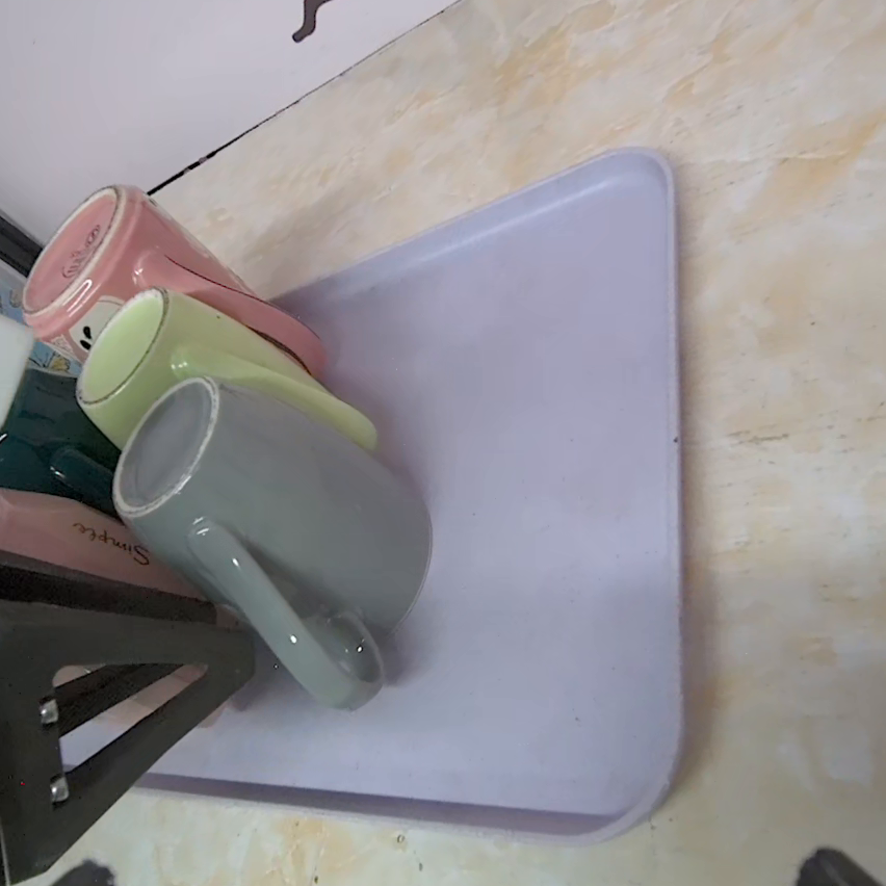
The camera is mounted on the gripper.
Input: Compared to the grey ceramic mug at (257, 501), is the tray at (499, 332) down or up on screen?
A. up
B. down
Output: A.
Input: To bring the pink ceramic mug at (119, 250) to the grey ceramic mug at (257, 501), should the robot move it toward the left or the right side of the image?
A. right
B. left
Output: A.
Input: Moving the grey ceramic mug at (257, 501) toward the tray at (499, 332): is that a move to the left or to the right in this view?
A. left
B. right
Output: B.
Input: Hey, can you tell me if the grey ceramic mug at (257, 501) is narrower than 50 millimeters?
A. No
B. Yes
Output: A.
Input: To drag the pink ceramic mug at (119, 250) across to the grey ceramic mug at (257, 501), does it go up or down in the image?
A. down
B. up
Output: A.
